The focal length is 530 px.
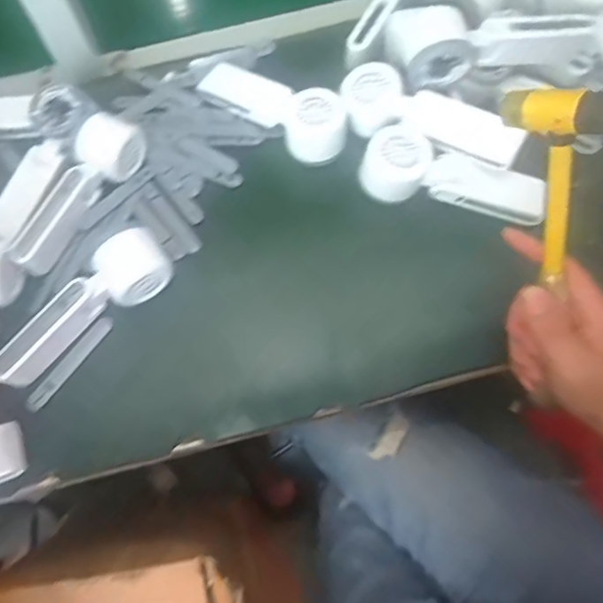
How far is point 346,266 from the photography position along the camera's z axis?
0.516 m

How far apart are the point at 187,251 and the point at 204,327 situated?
0.237 ft

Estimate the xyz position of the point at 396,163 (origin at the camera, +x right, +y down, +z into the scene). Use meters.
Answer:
(0.082, -0.124, 0.464)

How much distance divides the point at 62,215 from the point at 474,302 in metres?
0.386

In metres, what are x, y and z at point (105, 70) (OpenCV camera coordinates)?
(-0.218, -0.257, 0.542)

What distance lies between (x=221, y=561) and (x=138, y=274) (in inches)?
20.76

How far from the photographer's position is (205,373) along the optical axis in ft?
1.577

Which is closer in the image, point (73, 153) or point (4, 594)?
point (73, 153)

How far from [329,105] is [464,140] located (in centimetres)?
12.6

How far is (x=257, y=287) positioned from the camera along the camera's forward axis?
1.637ft

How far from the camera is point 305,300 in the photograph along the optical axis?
1.663 ft

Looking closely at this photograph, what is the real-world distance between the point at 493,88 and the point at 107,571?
2.121 feet

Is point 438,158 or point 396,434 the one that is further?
point 396,434

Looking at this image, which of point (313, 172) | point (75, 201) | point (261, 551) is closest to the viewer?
point (75, 201)

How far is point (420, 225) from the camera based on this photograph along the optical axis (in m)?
0.508

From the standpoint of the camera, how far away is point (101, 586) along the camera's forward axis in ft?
1.911

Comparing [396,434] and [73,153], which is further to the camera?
[396,434]

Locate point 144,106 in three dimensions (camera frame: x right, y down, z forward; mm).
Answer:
(-171, -213, 537)

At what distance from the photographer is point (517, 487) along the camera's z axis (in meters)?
0.530

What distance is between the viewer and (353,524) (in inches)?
23.03

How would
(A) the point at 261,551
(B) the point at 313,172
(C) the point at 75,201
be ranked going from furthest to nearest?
(A) the point at 261,551, (B) the point at 313,172, (C) the point at 75,201

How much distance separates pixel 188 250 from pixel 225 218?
0.159ft

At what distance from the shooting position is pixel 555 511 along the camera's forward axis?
0.523 meters
